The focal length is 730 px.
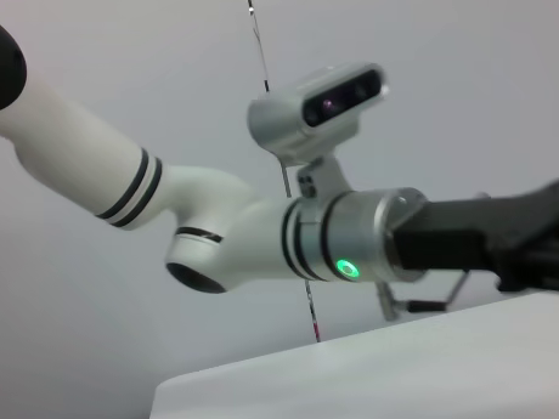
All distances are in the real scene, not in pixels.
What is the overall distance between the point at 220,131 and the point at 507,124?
0.331 metres

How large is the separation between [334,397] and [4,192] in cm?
41.3

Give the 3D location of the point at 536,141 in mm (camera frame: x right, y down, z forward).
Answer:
(300, -79, 858)

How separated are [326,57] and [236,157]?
0.493 ft

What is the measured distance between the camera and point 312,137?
18.77 inches

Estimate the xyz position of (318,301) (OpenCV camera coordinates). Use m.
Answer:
(0.046, 0.107, 0.845)

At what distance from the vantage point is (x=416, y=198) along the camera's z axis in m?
0.491

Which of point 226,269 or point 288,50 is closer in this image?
point 226,269

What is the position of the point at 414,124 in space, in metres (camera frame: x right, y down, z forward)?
(0.156, -0.098, 0.845)

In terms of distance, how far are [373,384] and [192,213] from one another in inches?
9.29

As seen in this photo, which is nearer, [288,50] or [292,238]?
[292,238]

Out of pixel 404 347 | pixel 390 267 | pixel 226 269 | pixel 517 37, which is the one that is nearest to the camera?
pixel 390 267

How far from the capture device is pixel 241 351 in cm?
83.2

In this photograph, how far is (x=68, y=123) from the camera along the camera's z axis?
52.2 cm

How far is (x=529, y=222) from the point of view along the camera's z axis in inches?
16.54

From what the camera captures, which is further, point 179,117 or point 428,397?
point 179,117

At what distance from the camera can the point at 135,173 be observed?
0.548 m

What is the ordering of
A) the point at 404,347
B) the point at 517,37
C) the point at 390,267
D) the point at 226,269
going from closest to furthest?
the point at 390,267
the point at 226,269
the point at 404,347
the point at 517,37

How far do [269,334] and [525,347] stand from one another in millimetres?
287

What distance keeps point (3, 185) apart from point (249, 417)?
369 millimetres

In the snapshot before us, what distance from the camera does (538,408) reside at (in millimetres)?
544

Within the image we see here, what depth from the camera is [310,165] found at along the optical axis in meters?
0.512

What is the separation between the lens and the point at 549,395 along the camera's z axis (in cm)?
56.2
